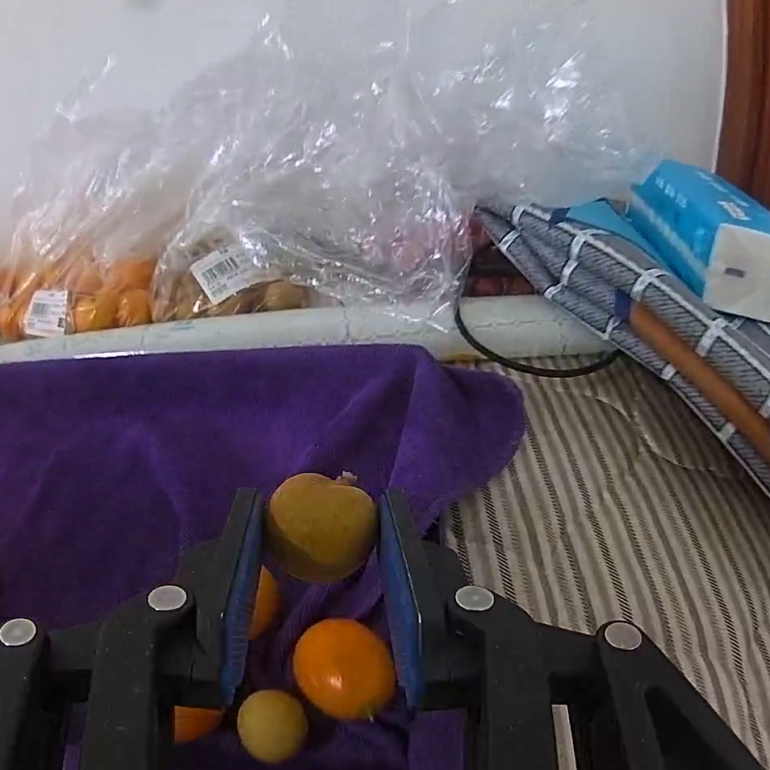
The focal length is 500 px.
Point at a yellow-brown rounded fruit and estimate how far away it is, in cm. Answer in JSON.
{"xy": [324, 526], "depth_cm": 11.0}
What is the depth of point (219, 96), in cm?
31.6
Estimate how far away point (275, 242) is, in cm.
29.1
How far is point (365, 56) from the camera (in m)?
0.22
